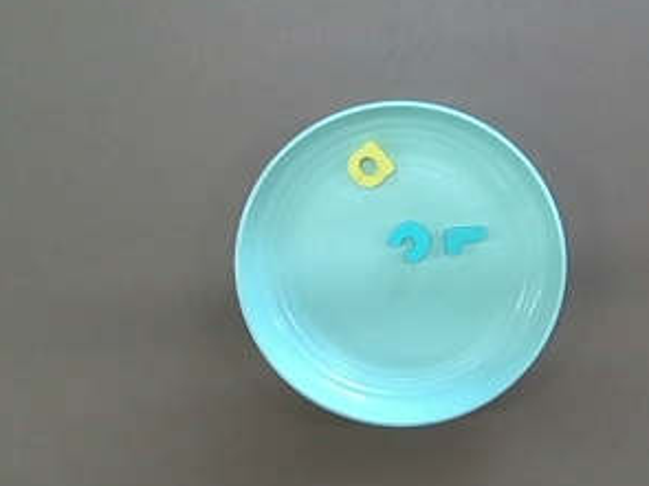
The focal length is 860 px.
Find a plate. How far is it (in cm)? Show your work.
Location: (401, 236)
Endpoints: (236, 263), (566, 263)
Apparent size = 566 − 236 = 330 px
Physical size ≈ 19.6 cm
Distance = focal length × physical size ÷ apparent size = 860 × 19.6 ÷ 330 = 51.1 cm
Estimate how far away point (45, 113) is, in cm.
51.8
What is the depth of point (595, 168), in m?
0.527
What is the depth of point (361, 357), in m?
0.535
